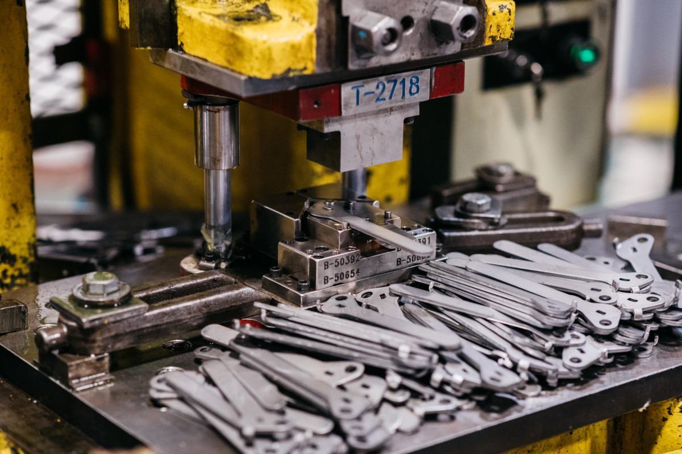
[request] Judge whether the spot at 36,294 lies more than 200 centimetres away from the camera. (yes/no)
[reply] no
[request] Along the viewing direction, how far away is the hex nut near 375,34?
[reply] ~93.9 centimetres
[request] Straight-line distance, the steel baseplate near 323,294 to the hex nut near 375,34?
[reply] ~22.3 centimetres
[request] Depth of the metal part with holes near 576,273 from the viewer?
[reply] ~108.5 centimetres
